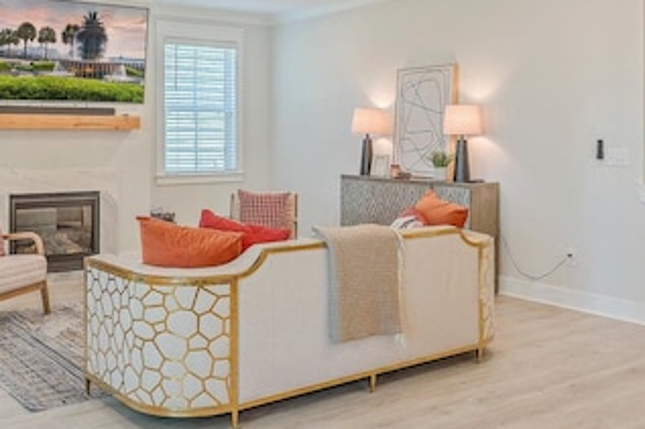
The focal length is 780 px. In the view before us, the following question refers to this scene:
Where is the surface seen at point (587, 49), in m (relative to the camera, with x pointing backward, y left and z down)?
(-5.57, -1.94, -1.21)

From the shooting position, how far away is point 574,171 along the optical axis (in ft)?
18.8

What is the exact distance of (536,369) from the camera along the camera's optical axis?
438cm

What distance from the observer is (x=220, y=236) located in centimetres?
359

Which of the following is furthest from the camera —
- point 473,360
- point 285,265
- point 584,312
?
point 584,312

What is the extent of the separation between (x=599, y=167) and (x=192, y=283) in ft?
11.1

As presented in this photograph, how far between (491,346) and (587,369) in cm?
62

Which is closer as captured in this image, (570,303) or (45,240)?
(570,303)

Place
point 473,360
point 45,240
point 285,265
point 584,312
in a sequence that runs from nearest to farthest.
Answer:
point 285,265, point 473,360, point 584,312, point 45,240

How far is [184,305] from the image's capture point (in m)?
3.45

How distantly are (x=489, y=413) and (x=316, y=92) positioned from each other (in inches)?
205

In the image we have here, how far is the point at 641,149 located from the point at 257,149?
4835mm

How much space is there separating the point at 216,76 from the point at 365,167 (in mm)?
2319

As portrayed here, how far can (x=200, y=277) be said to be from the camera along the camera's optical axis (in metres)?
3.44

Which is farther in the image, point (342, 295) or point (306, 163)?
point (306, 163)

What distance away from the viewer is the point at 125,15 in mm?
7468

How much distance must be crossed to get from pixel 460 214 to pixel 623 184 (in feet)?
5.50

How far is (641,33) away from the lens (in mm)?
5197

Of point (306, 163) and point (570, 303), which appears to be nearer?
point (570, 303)

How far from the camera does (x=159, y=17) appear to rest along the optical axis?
8200 millimetres

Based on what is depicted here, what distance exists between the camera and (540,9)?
19.3ft

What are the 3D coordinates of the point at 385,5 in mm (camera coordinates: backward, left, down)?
(-7337, -611, -2027)

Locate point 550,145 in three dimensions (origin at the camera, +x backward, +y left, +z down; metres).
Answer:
(-5.91, -1.75, -0.54)
